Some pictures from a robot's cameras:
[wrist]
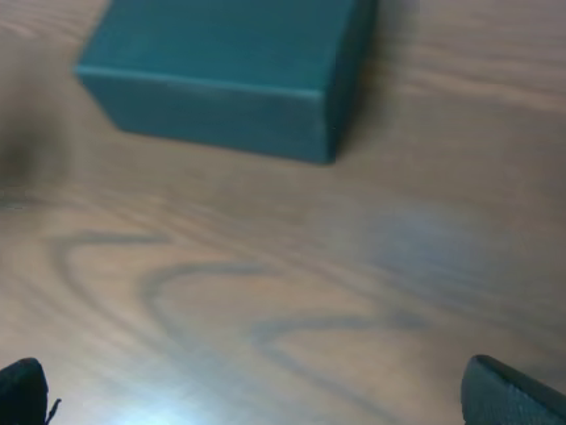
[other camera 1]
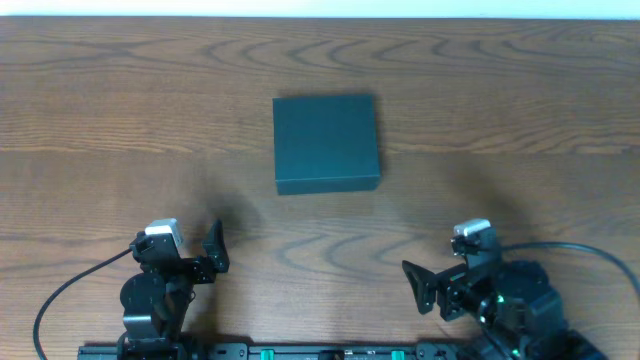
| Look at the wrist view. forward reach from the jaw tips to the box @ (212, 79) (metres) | 0.235 |
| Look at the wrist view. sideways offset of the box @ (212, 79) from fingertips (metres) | left by 0.025 |
